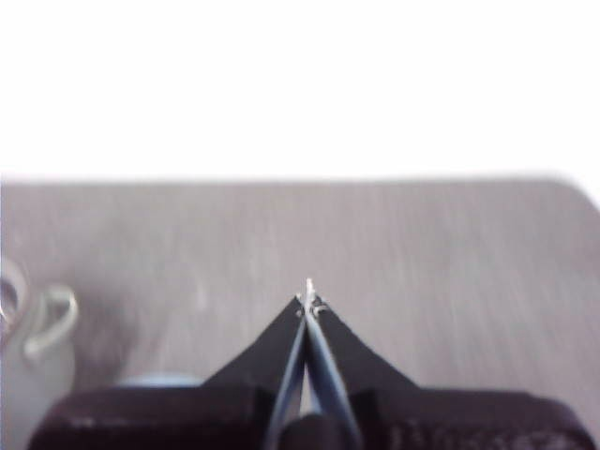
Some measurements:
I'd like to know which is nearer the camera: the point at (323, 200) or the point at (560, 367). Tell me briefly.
The point at (560, 367), I think.
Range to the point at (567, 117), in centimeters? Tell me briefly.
Its depth is about 70.5 cm.
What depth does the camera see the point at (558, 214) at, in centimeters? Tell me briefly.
Somewhere near 66.9 cm.
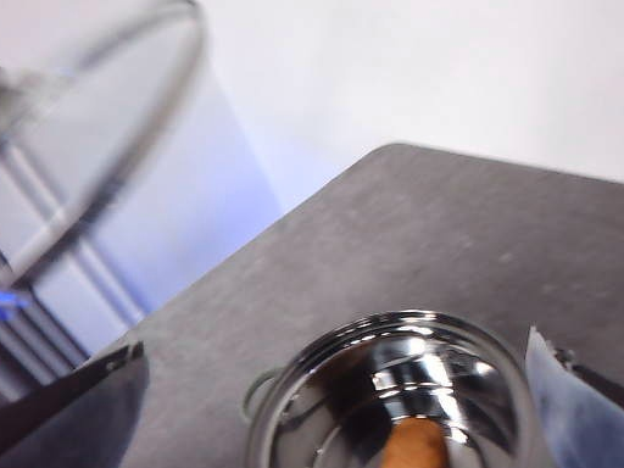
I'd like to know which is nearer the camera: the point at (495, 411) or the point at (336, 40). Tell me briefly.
The point at (495, 411), I think.
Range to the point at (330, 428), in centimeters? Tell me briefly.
Its depth is about 51.9 cm.
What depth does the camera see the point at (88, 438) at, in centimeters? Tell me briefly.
Somewhere near 10.3 cm.
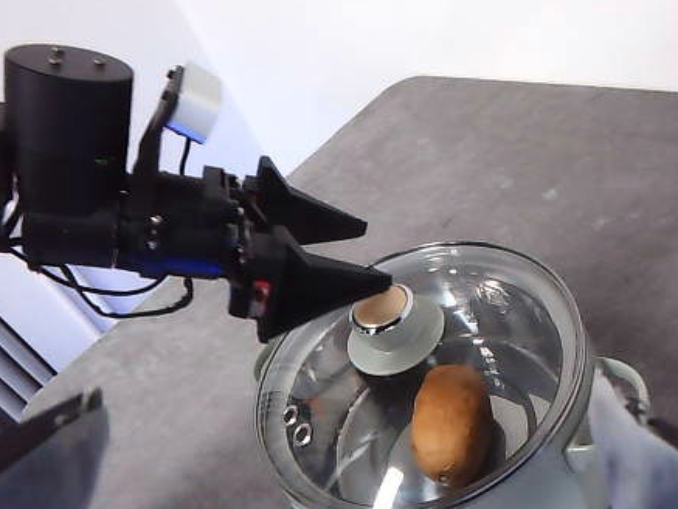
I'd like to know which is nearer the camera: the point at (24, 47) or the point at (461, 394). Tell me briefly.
The point at (24, 47), I think.
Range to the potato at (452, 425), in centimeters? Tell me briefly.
Its depth is about 46.8 cm.
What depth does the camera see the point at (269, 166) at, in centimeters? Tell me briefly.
Somewhere near 43.4 cm.
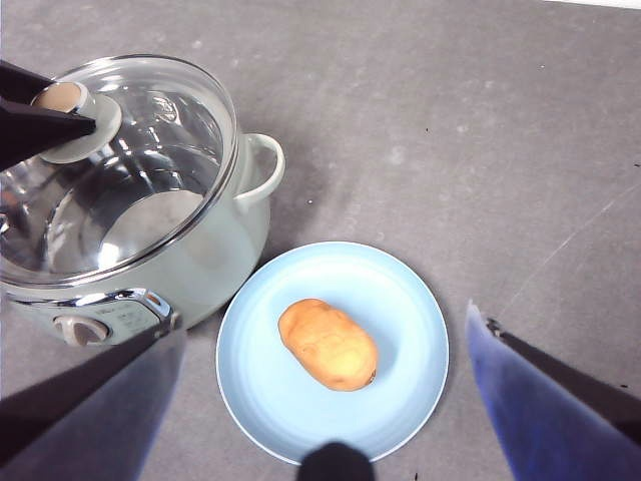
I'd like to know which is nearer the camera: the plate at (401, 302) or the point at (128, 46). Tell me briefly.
The plate at (401, 302), I think.
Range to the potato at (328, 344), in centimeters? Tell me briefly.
Its depth is about 35.3 cm.
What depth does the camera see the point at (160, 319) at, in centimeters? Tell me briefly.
Somewhere near 36.7 cm.
